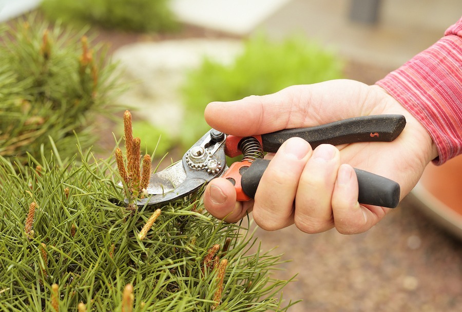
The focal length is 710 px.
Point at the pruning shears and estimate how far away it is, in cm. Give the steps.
Location: (254, 162)
Edge pixels: (151, 174), (398, 135)
Size in pixels = sqrt((398 - 151)^2 + (174 - 135)^2) = 250 px
Actual size: about 19.0 cm
Distance from the camera = focal length * actual size / size in pixels = 710 * 19.0 / 250 = 54.0 cm
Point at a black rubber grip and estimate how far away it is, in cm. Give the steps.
Location: (365, 182)
Edge pixels: (242, 176), (399, 193)
Size in pixels = sqrt((399 - 242)^2 + (193 - 176)^2) = 158 px
Actual size: about 11.2 cm
Distance from the camera = focal length * actual size / size in pixels = 710 * 11.2 / 158 = 50.3 cm
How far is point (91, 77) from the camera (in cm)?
62.1
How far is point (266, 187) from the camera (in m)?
0.517
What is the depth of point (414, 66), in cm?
63.4
